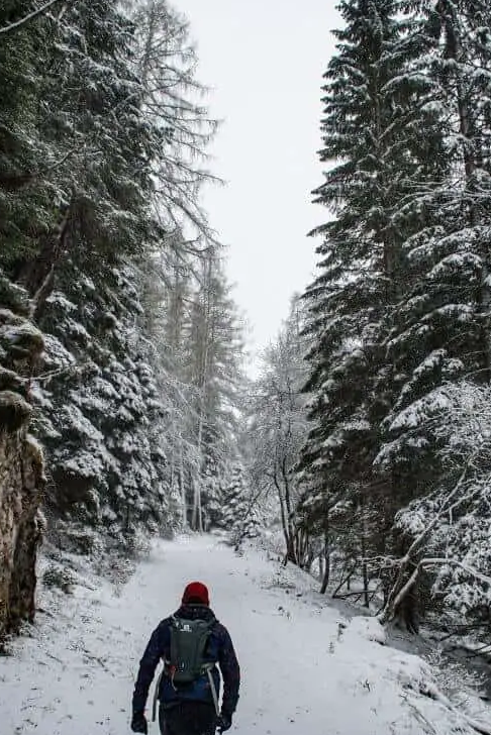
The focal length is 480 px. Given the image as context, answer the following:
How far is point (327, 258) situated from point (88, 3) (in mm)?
8505

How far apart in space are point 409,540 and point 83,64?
12.8 meters

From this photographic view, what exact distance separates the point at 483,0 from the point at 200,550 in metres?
22.4

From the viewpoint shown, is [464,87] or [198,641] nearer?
[198,641]

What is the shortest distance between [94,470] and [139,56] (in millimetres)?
10928

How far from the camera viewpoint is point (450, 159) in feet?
39.0

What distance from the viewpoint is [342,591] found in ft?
73.9

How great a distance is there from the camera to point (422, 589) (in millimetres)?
11479

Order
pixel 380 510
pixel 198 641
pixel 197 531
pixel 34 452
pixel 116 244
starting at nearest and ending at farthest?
pixel 198 641, pixel 34 452, pixel 116 244, pixel 380 510, pixel 197 531

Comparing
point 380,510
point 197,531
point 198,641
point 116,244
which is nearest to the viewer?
point 198,641

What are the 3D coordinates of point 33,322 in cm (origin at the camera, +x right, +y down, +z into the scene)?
(-429, -85, 1007)

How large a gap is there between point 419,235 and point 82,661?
11081mm

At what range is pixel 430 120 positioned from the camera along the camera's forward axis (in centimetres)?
1168

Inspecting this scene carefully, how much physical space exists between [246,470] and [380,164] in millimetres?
21560

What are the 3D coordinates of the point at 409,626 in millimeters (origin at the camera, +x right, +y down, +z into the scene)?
(4445, 7031, 11993)

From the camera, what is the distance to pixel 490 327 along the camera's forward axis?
1058 cm

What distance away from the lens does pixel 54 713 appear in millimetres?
5364

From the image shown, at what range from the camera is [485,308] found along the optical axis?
10754 millimetres

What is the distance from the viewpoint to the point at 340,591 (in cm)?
2263

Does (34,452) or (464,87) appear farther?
(464,87)

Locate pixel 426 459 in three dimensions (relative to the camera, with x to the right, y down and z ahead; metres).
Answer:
(4.40, 2.27, 11.13)

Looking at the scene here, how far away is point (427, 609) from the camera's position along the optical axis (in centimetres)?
1156
